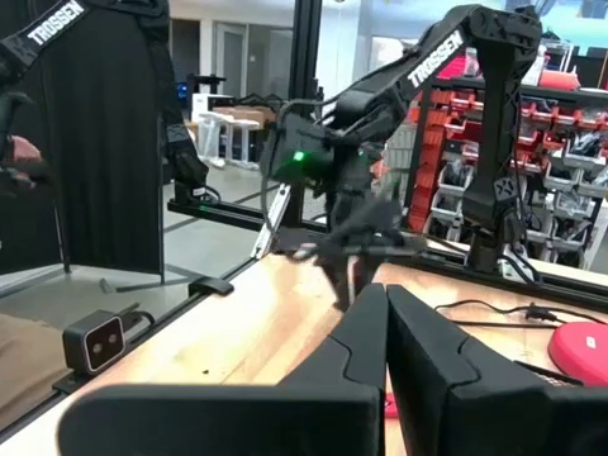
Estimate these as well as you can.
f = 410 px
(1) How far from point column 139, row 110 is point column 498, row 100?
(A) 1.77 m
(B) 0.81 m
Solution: A
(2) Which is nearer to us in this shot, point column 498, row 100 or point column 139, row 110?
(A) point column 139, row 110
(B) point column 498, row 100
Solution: B
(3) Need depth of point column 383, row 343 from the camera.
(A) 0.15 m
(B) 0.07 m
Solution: B
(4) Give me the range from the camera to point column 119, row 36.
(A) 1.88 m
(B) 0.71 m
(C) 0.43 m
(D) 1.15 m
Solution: A
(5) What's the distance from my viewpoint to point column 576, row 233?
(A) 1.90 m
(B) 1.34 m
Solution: A
